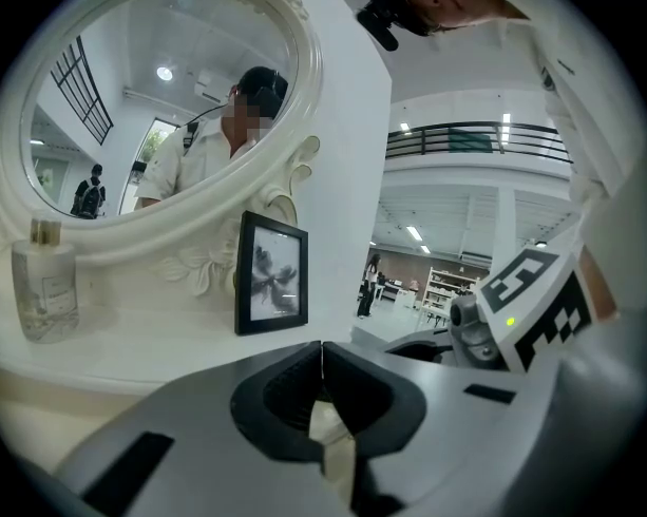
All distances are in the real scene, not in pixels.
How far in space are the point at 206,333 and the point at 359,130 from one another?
1.997ft

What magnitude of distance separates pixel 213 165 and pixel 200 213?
84mm

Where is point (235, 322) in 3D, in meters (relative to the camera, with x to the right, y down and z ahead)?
(-0.102, 0.075, 0.165)

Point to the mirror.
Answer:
(164, 128)

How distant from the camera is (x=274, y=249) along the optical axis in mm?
220

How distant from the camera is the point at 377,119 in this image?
1.625ft

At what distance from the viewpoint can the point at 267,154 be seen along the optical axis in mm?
200

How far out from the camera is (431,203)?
2845mm

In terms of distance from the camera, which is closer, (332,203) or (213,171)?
(213,171)

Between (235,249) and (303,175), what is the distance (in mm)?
168

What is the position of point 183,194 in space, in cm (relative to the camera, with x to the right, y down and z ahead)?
(-15.9, -7.3, 13.9)

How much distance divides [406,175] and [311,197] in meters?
2.702

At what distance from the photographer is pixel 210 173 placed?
178 millimetres

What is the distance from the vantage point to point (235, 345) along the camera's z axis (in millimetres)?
147

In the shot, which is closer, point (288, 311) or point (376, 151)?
point (288, 311)

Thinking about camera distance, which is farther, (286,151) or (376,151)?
(376,151)

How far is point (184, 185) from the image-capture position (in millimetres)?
160

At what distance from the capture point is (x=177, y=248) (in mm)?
150
